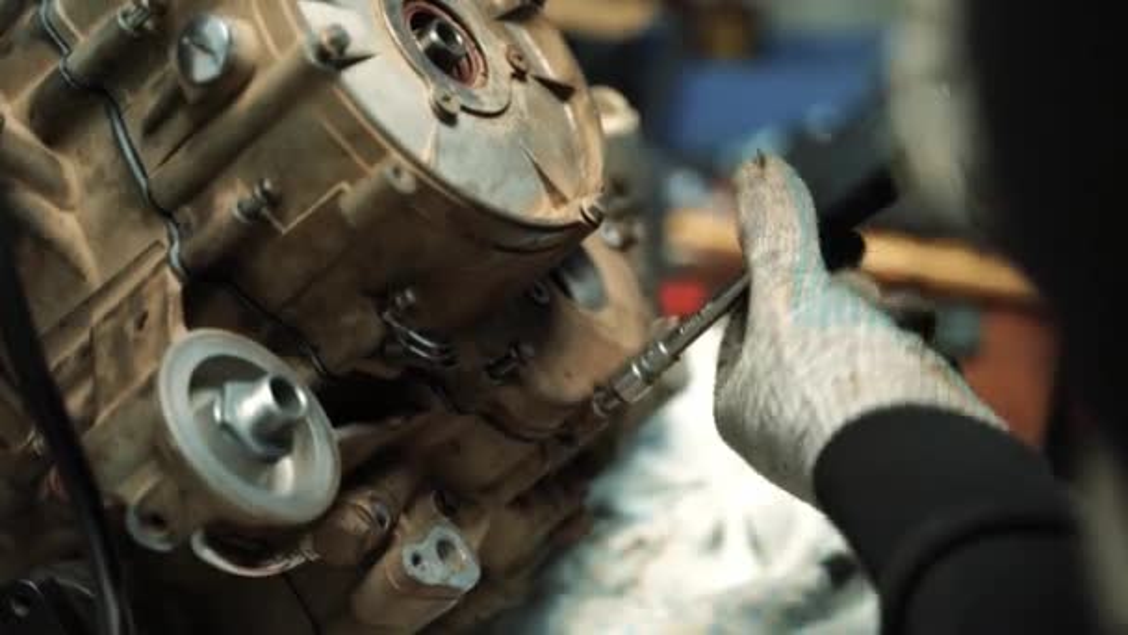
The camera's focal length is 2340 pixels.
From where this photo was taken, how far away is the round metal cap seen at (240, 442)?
92.5 centimetres

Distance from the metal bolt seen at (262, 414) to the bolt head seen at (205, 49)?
15.9 centimetres

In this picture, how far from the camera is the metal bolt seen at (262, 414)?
92.8 centimetres

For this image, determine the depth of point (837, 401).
93.7 centimetres

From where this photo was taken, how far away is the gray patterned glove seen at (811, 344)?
97.3 centimetres

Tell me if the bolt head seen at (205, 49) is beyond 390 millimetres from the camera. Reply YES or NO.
YES

